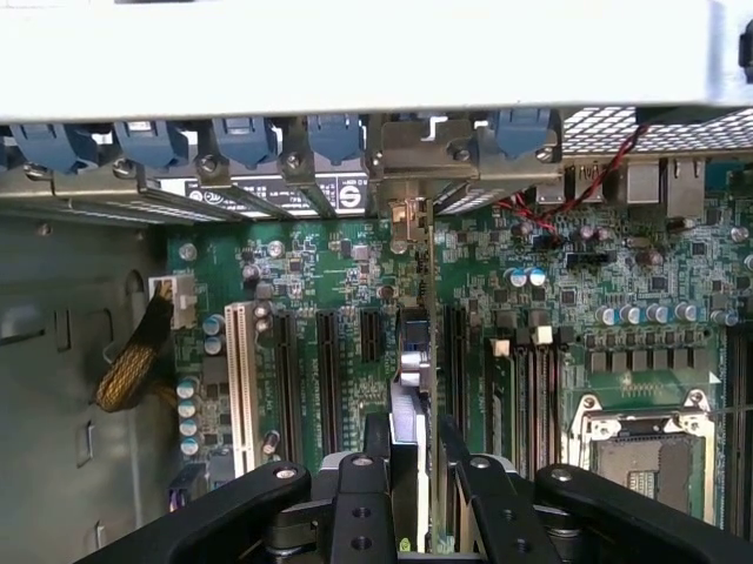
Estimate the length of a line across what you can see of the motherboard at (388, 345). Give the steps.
Real span ≈ 27.8 cm
Edges: (175, 345), (739, 345)
Apparent span = 739 - 175 = 564 px
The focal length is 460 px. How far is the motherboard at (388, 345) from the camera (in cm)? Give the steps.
Distance = focal length * real span / apparent span = 460 * 27.8 / 564 = 22.7 cm
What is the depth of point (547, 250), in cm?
22.4
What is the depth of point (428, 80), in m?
0.07
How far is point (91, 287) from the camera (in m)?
0.17
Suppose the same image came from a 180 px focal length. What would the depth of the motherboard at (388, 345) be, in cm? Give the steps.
Distance = focal length * real span / apparent span = 180 * 27.8 / 564 = 8.9 cm
